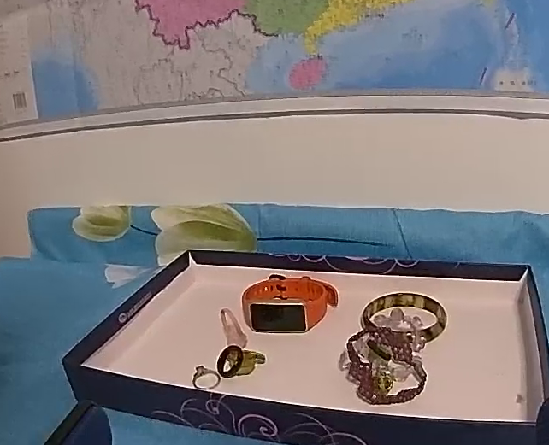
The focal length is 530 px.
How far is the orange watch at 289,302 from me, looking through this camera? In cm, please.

37.2cm

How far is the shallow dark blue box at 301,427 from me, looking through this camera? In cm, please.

26.2cm

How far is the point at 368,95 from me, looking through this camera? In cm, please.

46.5cm

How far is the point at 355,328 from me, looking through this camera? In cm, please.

37.4cm

